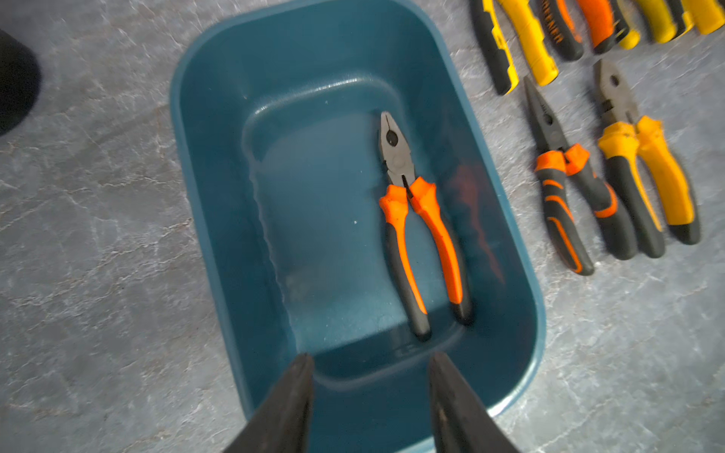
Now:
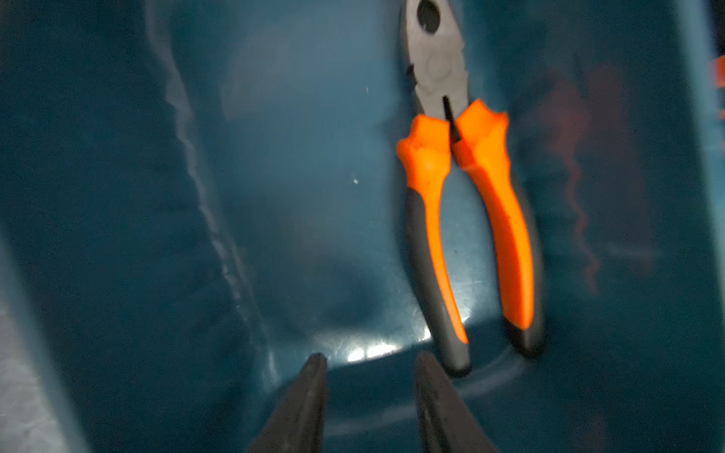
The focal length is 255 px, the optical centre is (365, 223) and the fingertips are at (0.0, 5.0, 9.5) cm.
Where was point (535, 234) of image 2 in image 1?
[458, 246]
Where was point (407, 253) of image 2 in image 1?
[388, 264]
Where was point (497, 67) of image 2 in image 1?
[429, 161]
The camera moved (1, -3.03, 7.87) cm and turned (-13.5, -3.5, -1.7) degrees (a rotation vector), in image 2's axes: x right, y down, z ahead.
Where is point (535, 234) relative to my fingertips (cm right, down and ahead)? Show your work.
Same point in image 1: (458, 246)
Lens distortion: small
Corrected for the turn = (458, 246) rotated by (13.5, 3.5, 1.7) degrees = (477, 188)
Disparity in x = 477 - 535 = -58 px
Pixels from centre = 477 - 365 = 112 px
Depth = (focal length × move right - pixels from centre × move ahead) / disparity = (255 × 1 - 112 × 7.87) / (-58) = (255 - 881.44) / (-58) = -626.44 / (-58) = 10.8 cm
Right of the camera = (x - centre x) × depth / focal length = (535 - 365) × 10.8 / 255 = 7.2 cm
Down from the camera = (y - centre y) × depth / focal length = (234 - 223) × 10.8 / 255 = 0.5 cm
From the fingertips = (right, down, depth) - fingertips = (7.2, 0.5, 10.8) - (0.0, 5.0, 9.5) = (7.2, -4.5, 1.3) cm
Between the fingers? no
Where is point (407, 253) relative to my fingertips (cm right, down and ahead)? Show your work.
Same point in image 1: (388, 264)
Lens distortion: small
Corrected for the turn = (388, 264) rotated by (13.5, 3.5, 1.7) degrees = (403, 204)
Disparity in y = 204 - 253 = -49 px
Pixels from centre = 204 - 223 = -19 px
Depth = (focal length × move down - pixels from centre × move ahead) / disparity = (255 × (-3.03) - (-19) × 7.87) / (-49) = (-772.65 - (-149.53)) / (-49) = -623.12 / (-49) = 12.7 cm
Right of the camera = (x - centre x) × depth / focal length = (407 - 365) × 12.7 / 255 = 2.1 cm
Down from the camera = (y - centre y) × depth / focal length = (253 - 223) × 12.7 / 255 = 1.5 cm
From the fingertips = (right, down, depth) - fingertips = (2.1, 1.5, 12.7) - (0.0, 5.0, 9.5) = (2.1, -3.5, 3.2) cm
Between the fingers? no
